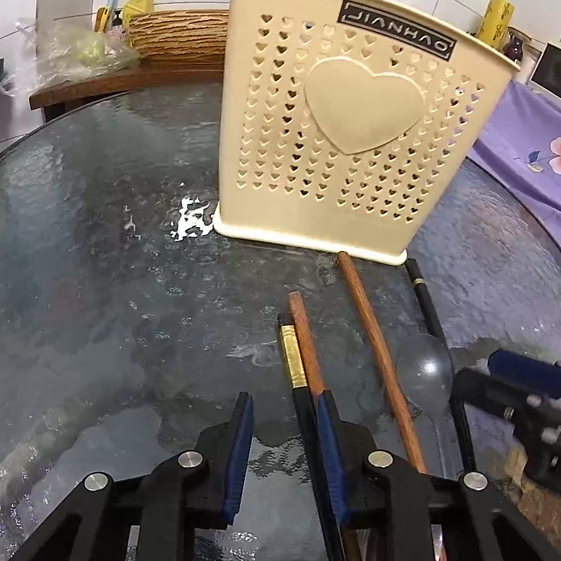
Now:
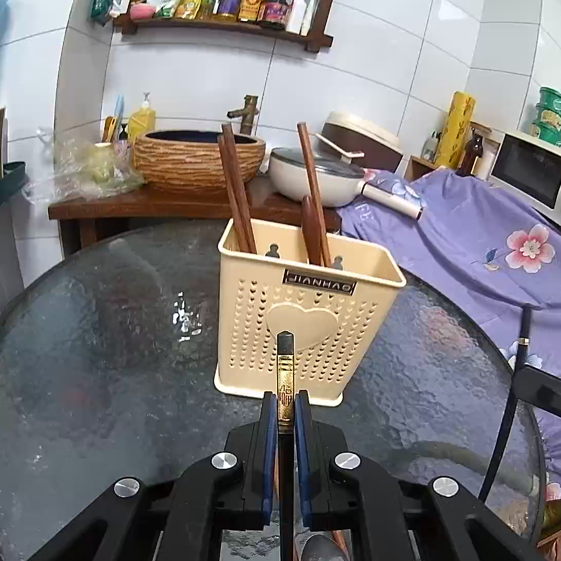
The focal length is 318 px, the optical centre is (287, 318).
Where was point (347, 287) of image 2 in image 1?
[442, 45]
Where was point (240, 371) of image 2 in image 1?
[255, 196]
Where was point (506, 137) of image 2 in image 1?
[548, 46]
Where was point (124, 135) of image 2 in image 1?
[118, 21]
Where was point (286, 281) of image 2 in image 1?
[343, 20]
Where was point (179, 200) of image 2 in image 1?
[180, 68]
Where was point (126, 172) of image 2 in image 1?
[119, 48]
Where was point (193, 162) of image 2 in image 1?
[197, 28]
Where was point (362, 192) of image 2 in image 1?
hidden
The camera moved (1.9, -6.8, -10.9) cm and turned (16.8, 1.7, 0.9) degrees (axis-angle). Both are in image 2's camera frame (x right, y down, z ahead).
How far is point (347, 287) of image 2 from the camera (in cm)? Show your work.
Same point in image 1: (442, 45)
Lens distortion: too large to triangulate
Depth: about 23.0 cm
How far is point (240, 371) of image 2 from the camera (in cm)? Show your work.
Same point in image 1: (255, 196)
Lens distortion: too large to triangulate
Depth: about 29.4 cm
